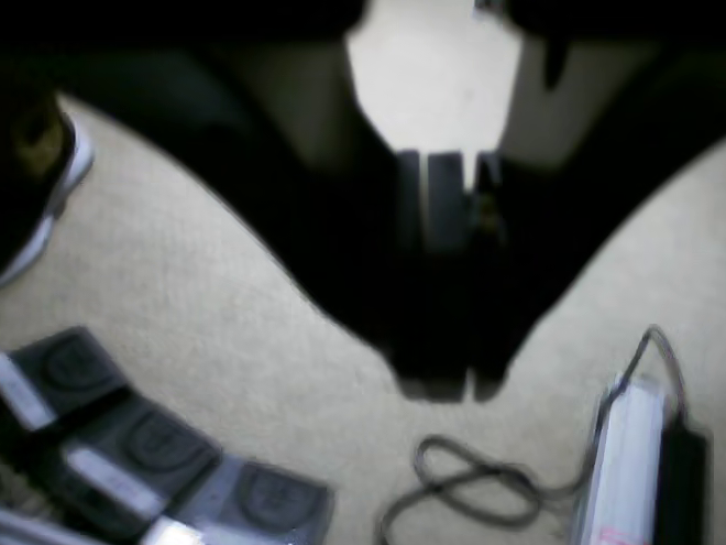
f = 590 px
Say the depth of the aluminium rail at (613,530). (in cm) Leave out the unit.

54.2

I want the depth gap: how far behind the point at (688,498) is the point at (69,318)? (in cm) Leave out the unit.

11.3

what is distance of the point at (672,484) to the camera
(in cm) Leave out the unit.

58.0

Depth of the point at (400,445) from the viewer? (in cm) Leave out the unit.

62.8

